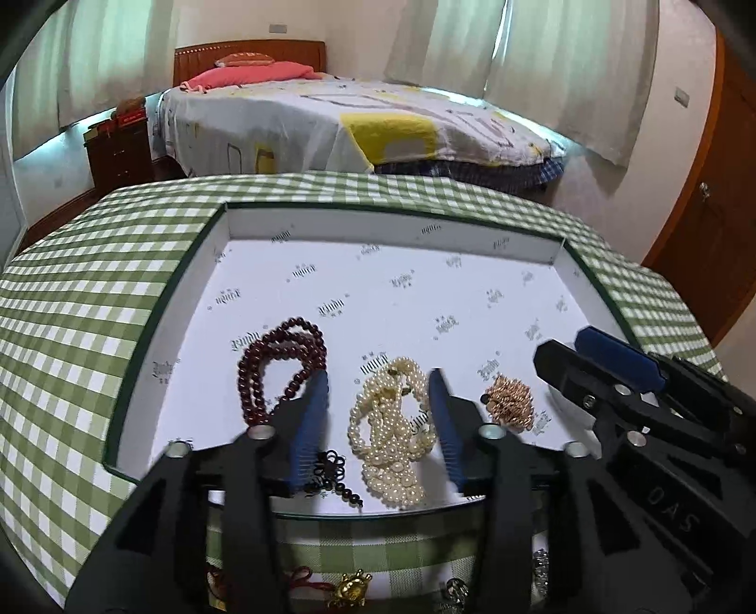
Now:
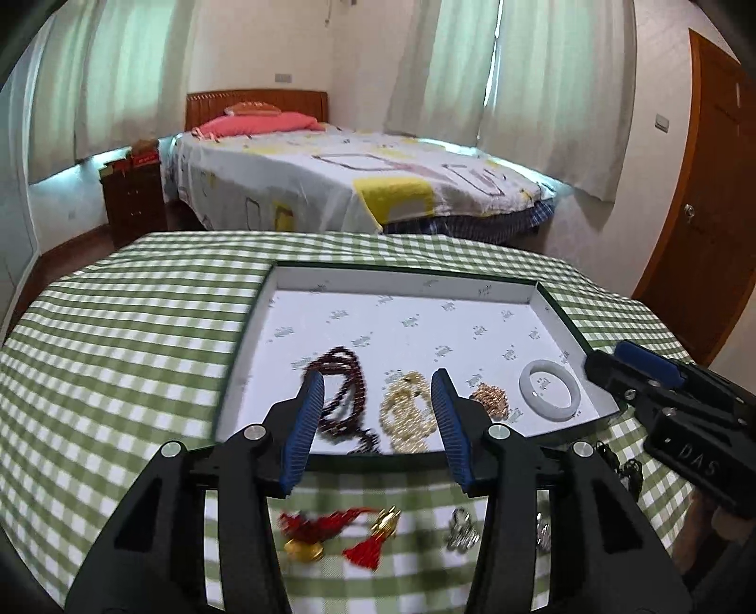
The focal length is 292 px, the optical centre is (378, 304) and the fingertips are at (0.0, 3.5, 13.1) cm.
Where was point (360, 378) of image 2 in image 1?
[323, 366]
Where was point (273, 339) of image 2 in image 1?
[213, 306]
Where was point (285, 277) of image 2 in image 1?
[239, 222]
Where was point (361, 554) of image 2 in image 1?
out of view
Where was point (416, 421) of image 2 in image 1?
[404, 439]
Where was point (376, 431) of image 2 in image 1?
[342, 453]
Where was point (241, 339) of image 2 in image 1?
[165, 306]
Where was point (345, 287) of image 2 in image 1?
[317, 234]
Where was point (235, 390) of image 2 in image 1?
[151, 380]
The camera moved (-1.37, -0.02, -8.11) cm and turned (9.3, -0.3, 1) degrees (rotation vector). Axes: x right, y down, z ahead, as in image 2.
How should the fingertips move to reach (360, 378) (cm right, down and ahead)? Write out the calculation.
In image 1: (323, 366)
Lens distortion: small
Corrected for the turn = (323, 366) rotated by (-9.3, 0.3, -1) degrees = (323, 419)
Shift in y = 419 - 378 = 41 px
Pixels from centre = 419 - 304 = 115 px
Depth = (focal length * move down - pixels from centre * move ahead) / shift = (292 * (-0.02) - 115 * (-8.11)) / 41 = (-5.84 - (-932.65)) / 41 = 926.81 / 41 = 22.6 cm
Right of the camera = (x - centre x) * depth / focal length = (360 - 378) * 22.6 / 292 = -1.4 cm
Down from the camera = (y - centre y) * depth / focal length = (378 - 304) * 22.6 / 292 = 5.7 cm
From the fingertips = (right, down, depth) - fingertips = (-1.4, 5.7, 22.6) - (0.0, 3.5, 13.1) = (-1.4, 2.2, 9.5) cm
Would the fingertips close on that exact spot? no
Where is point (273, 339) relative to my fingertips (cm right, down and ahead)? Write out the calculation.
In image 1: (213, 306)
Lens distortion: too large to triangulate
Estimated depth: about 25.3 cm
Right of the camera: about -9.6 cm
Down from the camera: about 3.1 cm
From the fingertips = (right, down, depth) - fingertips = (-9.6, 3.1, 25.3) - (0.0, 3.5, 13.1) = (-9.6, -0.4, 12.2) cm
Would the fingertips close on that exact spot? no
